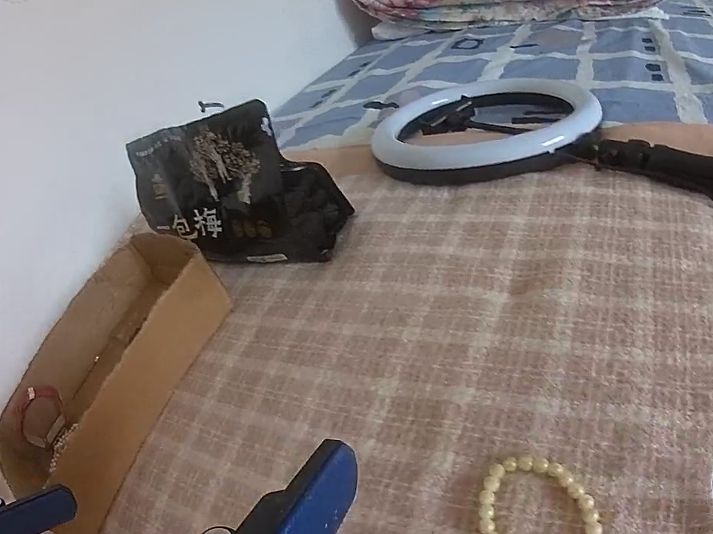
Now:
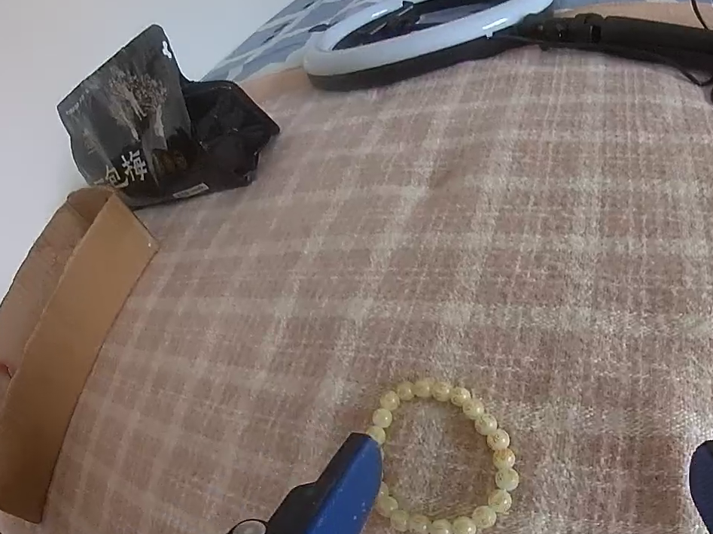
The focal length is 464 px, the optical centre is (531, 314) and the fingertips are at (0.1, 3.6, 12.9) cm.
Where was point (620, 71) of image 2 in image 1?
[665, 198]
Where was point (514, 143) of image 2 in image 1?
[581, 262]
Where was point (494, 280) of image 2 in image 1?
[575, 381]
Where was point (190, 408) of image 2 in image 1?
[292, 465]
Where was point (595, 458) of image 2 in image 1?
[655, 515]
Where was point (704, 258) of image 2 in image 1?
out of view
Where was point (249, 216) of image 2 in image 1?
[337, 296]
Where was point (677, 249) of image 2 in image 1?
[712, 362]
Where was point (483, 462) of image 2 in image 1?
[573, 518]
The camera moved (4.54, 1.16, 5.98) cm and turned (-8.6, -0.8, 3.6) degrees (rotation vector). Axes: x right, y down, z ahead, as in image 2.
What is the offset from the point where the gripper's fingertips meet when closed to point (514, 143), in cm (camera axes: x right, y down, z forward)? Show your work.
In image 1: (581, 262)
Lens distortion: small
Without the rotation = (581, 262) rotated by (8.6, 0.8, -3.6) degrees = (583, 186)
Disparity in x = 583 − 514 = 69 px
Pixels from centre = 583 − 531 = 52 px
Depth = (focal length × move right − pixels from centre × move ahead) / disparity = (464 × 4.54 − 52 × 5.98) / 69 = (2106.56 − 310.96) / 69 = 1795.6 / 69 = 26.0 cm
Right of the camera ≈ -1.0 cm
Down from the camera ≈ -10.1 cm
Offset = (right, down, depth) − fingertips = (-1.0, -10.1, 26.0) − (0.1, 3.6, 12.9) = (-1.1, -13.7, 13.1) cm
Between the fingers? no
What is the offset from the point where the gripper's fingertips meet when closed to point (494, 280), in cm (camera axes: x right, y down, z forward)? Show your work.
In image 1: (575, 381)
Lens distortion: small
Without the rotation = (575, 381) rotated by (8.6, 0.8, -3.6) degrees = (583, 308)
Disparity in x = 583 − 494 = 89 px
Pixels from centre = 583 − 531 = 52 px
Depth = (focal length × move right − pixels from centre × move ahead) / disparity = (464 × 4.54 − 52 × 5.98) / 89 = (2106.56 − 310.96) / 89 = 1795.6 / 89 = 20.2 cm
Right of the camera = (x − centre x) × depth / focal length = (494 − 531) × 20.2 / 464 = -1.6 cm
Down from the camera = (y − centre y) × depth / focal length = (280 − 314) × 20.2 / 464 = -1.5 cm
Offset = (right, down, depth) − fingertips = (-1.6, -1.5, 20.2) − (0.1, 3.6, 12.9) = (-1.7, -5.1, 7.3) cm
Between the fingers? no
